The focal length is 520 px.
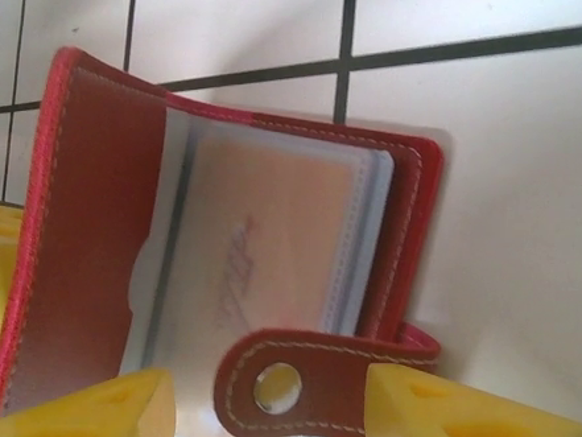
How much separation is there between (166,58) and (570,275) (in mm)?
141

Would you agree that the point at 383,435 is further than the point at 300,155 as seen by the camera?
No

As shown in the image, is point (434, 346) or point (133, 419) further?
point (434, 346)

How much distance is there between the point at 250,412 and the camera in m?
0.09

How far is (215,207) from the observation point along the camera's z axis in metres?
0.14

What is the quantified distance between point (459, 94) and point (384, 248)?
0.124 ft

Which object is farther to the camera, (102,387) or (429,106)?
(429,106)

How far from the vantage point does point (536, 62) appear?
0.11m

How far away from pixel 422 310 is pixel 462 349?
11 mm

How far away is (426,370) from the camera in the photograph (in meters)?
0.11

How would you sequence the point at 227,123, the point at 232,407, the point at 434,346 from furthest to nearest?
the point at 227,123, the point at 434,346, the point at 232,407

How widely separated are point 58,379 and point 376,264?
0.239 ft

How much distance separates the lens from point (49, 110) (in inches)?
3.58

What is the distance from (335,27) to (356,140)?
3.3cm

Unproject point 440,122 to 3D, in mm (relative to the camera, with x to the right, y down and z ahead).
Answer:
(33, -22, 119)

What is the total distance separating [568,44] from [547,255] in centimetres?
4.1

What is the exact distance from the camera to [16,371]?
3.76 inches

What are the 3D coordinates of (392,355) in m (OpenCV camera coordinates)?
(0.020, 0.027, 0.105)

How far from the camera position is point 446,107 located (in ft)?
0.39

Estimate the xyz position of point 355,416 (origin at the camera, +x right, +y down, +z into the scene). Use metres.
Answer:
(0.013, 0.039, 0.104)

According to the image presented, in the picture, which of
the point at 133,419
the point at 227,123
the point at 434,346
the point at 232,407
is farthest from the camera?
the point at 227,123

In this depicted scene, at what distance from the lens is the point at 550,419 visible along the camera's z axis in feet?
0.24

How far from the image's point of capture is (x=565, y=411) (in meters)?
0.10
